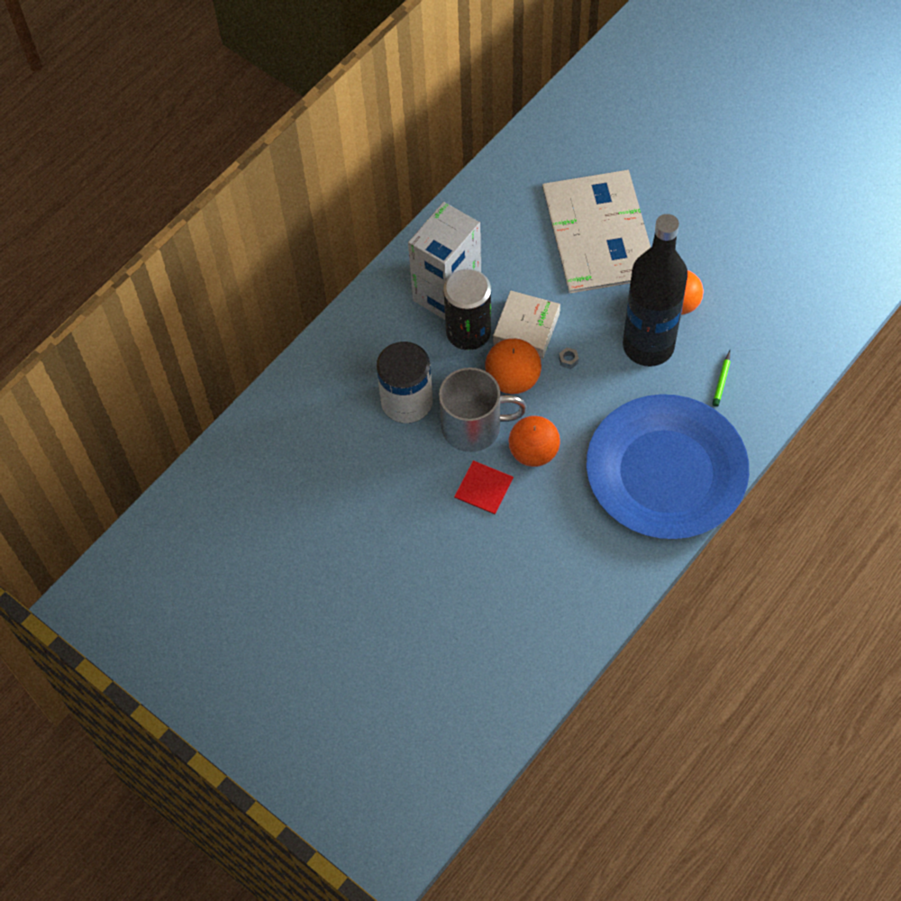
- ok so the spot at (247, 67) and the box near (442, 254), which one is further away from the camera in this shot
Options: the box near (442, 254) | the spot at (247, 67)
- the spot at (247, 67)
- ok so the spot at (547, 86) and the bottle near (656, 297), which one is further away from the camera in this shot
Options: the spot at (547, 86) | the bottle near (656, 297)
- the spot at (547, 86)
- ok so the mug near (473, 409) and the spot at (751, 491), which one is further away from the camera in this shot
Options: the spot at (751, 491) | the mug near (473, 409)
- the spot at (751, 491)
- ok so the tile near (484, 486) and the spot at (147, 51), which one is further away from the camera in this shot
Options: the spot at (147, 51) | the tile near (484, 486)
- the spot at (147, 51)
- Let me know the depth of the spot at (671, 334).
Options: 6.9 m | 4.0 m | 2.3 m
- 2.3 m
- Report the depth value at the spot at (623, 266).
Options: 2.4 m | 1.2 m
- 2.4 m
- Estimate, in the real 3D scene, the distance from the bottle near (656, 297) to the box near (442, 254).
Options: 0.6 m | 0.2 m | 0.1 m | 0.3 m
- 0.3 m
